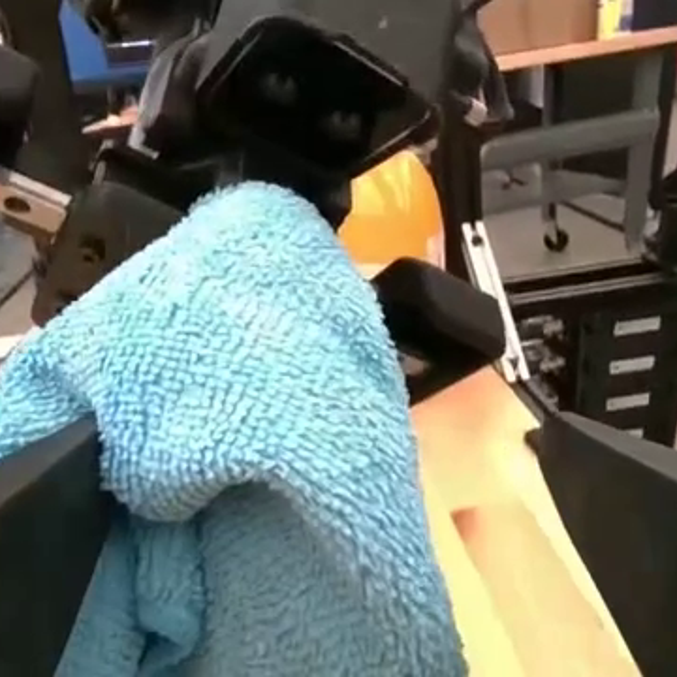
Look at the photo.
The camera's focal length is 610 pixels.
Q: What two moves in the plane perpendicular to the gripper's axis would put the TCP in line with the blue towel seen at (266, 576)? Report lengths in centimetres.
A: Left by 1.2cm, down by 0.6cm
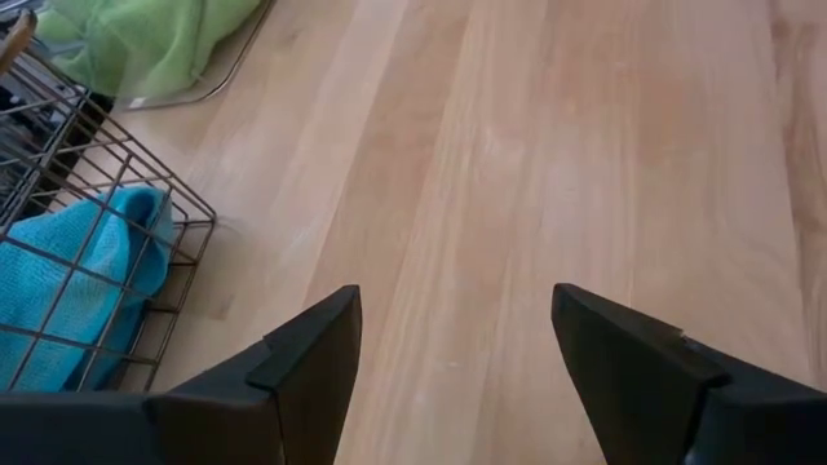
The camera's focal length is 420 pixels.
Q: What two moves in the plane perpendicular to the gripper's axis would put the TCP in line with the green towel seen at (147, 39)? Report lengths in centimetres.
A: Left by 21.7cm, up by 8.9cm
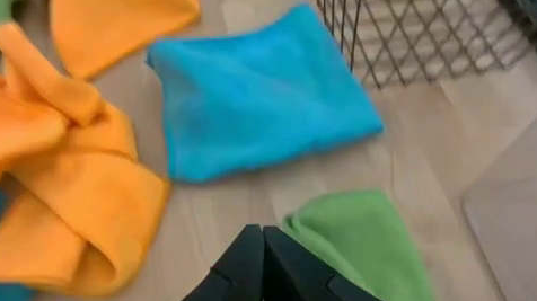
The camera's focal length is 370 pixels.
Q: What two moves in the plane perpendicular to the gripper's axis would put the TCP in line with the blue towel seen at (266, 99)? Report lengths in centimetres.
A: Right by 1.8cm, up by 1.0cm
